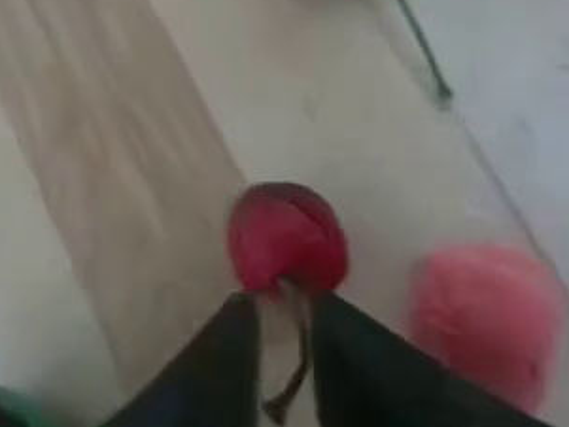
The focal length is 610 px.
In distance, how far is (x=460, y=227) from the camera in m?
0.121

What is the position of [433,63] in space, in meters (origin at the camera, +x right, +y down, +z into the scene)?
(0.029, -0.030, 0.125)

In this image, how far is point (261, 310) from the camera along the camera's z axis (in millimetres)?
127

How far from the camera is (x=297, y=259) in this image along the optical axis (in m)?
0.113

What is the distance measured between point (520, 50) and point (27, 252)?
117mm

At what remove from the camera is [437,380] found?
2.86 inches

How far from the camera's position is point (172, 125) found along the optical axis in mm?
137

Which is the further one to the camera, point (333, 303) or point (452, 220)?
point (452, 220)

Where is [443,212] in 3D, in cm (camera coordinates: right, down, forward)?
(3.0, 0.0, 12.2)

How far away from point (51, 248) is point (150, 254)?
2.6cm

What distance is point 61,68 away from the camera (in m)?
0.146

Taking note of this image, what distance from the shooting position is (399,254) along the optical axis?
0.123 meters

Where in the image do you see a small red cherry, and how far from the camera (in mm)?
(284, 237), 113 mm

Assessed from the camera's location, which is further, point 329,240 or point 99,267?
point 99,267

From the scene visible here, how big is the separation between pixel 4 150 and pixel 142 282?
0.167 ft

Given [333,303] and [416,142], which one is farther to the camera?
[416,142]

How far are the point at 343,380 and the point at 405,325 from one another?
41mm

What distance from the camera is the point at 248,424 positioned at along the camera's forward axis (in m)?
0.070
